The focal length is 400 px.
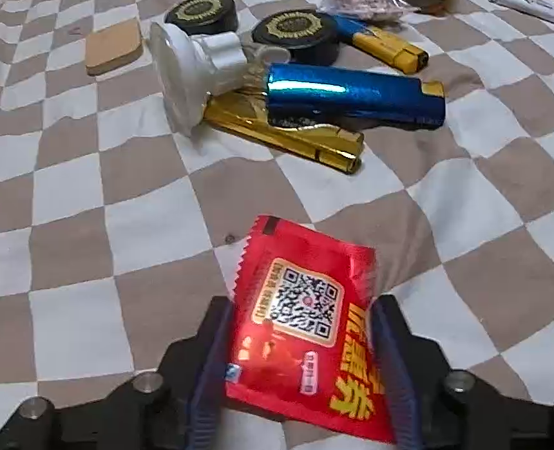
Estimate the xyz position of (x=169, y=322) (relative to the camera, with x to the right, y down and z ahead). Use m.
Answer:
(-0.037, 0.034, 0.129)

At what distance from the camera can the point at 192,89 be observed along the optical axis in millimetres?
159

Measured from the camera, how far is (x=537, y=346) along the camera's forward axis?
10.7cm

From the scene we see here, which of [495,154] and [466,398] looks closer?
[466,398]

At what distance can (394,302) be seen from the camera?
4.30 inches

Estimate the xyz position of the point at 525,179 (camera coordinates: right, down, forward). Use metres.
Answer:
(0.106, -0.019, 0.144)

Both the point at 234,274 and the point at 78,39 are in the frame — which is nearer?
the point at 234,274

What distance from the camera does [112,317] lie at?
13.2 cm

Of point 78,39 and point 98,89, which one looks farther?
point 78,39

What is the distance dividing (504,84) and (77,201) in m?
0.223

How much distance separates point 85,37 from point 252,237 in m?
0.248

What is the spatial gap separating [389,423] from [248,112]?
0.464ft

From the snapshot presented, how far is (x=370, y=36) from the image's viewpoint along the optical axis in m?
0.200

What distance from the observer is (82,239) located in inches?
6.02

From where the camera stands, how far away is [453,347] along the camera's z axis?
4.44 inches

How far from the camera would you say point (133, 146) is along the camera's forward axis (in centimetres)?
18.4

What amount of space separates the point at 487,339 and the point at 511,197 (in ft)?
0.205

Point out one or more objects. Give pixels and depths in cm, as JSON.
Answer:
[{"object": "red packet", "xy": [306, 332], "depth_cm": 11.0}]
